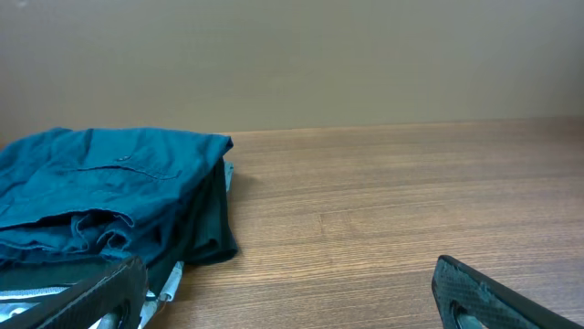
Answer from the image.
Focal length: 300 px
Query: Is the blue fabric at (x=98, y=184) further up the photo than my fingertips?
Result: Yes.
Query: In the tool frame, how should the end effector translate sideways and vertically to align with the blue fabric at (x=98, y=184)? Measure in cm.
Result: Move 18.8 cm to the left and 6.9 cm down.
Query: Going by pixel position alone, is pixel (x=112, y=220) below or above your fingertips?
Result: In the 2D image, pixel (x=112, y=220) is above the fingertips.
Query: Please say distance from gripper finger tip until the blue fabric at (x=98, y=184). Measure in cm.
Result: 26.6 cm in a straight line.
